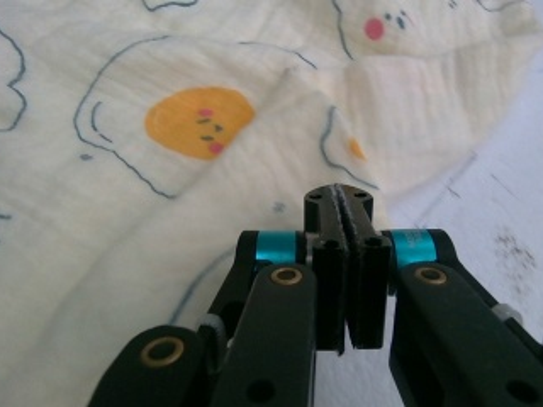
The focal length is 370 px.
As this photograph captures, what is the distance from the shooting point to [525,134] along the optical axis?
6.31 inches

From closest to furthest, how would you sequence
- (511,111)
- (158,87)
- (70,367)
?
(70,367) < (158,87) < (511,111)

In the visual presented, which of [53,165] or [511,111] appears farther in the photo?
[511,111]

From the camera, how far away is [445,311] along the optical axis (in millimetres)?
59

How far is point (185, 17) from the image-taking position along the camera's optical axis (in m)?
0.16

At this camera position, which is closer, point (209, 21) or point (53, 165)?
point (53, 165)

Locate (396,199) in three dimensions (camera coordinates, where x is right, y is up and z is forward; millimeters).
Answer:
(47, 2, 136)

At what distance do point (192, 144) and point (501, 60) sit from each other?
0.16 metres

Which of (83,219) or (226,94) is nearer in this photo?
(83,219)

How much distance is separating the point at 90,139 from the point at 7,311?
0.06m

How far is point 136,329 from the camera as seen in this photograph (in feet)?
0.35

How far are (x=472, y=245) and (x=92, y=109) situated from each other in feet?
0.48

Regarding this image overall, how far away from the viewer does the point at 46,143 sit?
0.416ft

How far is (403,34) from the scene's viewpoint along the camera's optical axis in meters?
0.17

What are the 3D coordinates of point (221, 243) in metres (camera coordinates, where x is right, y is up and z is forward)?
(-0.013, -0.011, 0.099)

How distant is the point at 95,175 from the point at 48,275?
0.03 meters

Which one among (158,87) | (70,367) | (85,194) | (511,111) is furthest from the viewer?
(511,111)

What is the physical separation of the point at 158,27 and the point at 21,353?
0.13 metres

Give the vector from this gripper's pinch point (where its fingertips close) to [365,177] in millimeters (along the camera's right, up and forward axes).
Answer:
(16, 15, 13)

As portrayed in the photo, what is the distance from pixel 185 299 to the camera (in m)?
0.10

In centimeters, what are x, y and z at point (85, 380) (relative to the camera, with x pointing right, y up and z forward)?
(-4.9, -4.7, 10.0)

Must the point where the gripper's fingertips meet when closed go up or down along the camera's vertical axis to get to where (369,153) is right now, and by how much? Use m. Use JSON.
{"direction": "up", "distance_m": 0.026}

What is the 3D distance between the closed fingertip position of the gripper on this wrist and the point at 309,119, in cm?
3.9

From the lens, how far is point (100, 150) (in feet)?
0.42

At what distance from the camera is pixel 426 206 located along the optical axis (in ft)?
0.45

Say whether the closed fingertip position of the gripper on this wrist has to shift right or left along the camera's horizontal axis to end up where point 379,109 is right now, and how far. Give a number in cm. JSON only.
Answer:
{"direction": "right", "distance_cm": 2.8}
